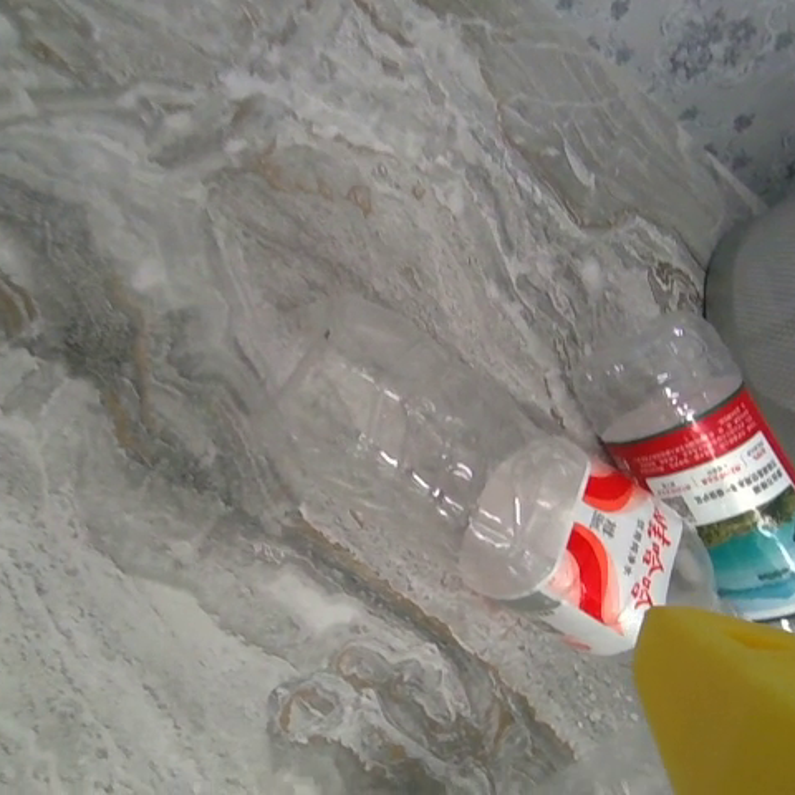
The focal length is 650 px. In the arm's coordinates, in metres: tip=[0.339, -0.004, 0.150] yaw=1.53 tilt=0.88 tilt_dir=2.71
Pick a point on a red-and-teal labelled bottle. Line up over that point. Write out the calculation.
Red-and-teal labelled bottle: pixel (716, 481)
Spot straight below the gripper: (135, 636)
Error right in the picture ≈ 0.219 m
Error up in the picture ≈ 0.059 m
Picture right, in the arm's axes = (cos(yaw), sin(yaw)) = (cos(1.53), sin(1.53)) = (0.041, 0.999)
Picture up, in the arm's axes = (-sin(yaw), cos(yaw)) = (-0.999, 0.041)
Move = error right × picture right + error up × picture up = 0.219 × (0.041, 0.999) + 0.059 × (-0.999, 0.041) = (-0.050, 0.221) m
Goal = tip + move = (0.339, -0.004) + (-0.050, 0.221) = (0.289, 0.217) m
Length of the move = √((-0.050)² + 0.221²) = 0.227 m
Lined up before moving (within 0.02 m)? 0.227 ≥ 0.02, so no
